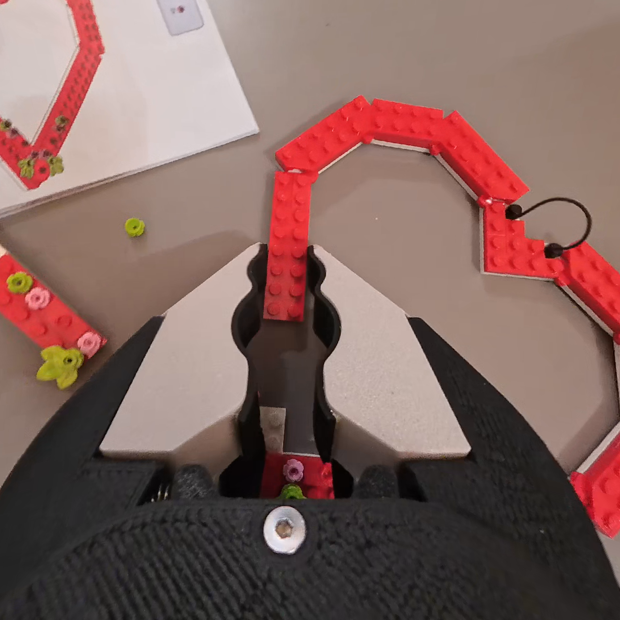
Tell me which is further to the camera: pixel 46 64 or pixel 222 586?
pixel 46 64

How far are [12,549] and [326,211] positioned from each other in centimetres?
14.1

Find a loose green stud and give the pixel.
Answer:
(134, 227)

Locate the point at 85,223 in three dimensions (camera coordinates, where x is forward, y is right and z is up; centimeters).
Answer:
(14.6, -9.7, 3.9)

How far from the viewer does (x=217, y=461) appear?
0.240 feet

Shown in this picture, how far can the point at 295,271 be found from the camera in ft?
0.475

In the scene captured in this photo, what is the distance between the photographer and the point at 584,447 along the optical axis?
0.157 m

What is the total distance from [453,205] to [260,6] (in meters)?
0.139

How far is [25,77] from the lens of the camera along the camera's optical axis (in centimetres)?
14.9

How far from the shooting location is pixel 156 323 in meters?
0.092

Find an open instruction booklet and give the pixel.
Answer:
(137, 60)

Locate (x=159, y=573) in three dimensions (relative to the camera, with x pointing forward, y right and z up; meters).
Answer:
(0.048, -0.019, -0.033)

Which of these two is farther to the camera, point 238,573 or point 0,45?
point 0,45

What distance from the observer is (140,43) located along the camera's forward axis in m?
0.157

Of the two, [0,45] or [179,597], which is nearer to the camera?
[179,597]

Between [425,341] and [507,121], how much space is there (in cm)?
14.6

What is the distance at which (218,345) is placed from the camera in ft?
0.284

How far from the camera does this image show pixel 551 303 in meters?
0.163

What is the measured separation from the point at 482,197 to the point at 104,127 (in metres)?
0.173
